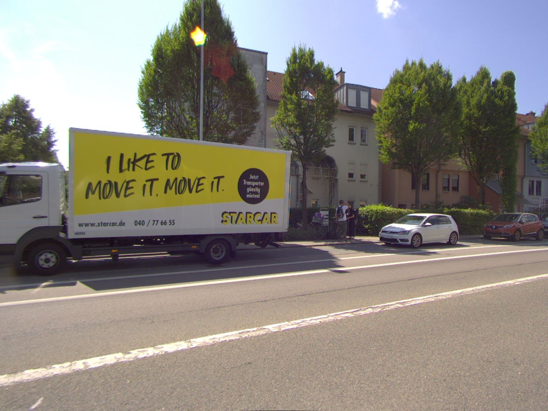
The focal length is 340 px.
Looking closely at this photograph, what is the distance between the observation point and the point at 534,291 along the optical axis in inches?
236

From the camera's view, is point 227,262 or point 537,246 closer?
point 227,262

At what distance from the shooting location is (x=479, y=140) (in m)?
25.8

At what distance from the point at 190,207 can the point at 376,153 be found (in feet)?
69.0

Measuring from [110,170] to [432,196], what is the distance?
27.8 meters

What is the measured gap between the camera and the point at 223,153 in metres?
9.89

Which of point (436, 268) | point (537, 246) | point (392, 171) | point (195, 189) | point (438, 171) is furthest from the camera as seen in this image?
point (438, 171)

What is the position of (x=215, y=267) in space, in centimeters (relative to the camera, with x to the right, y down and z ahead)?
(-156, 158, 897)

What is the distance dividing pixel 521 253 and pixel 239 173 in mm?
9889

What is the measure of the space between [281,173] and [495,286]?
6.51m

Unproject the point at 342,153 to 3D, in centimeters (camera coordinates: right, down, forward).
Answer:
(532, -382, 2601)

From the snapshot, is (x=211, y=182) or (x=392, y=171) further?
(x=392, y=171)

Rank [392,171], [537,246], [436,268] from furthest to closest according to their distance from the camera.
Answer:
[392,171], [537,246], [436,268]

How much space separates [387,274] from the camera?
7640 mm

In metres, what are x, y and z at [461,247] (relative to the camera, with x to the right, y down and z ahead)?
(7.59, 1.65, 13.45)

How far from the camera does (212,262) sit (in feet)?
32.5

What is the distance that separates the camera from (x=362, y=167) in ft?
87.7

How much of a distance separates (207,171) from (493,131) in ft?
75.2

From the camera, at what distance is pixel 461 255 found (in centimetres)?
1107

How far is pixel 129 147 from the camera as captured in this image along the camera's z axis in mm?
8649

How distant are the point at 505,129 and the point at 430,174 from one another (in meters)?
6.85

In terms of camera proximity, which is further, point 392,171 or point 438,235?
point 392,171

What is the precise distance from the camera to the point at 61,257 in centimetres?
825
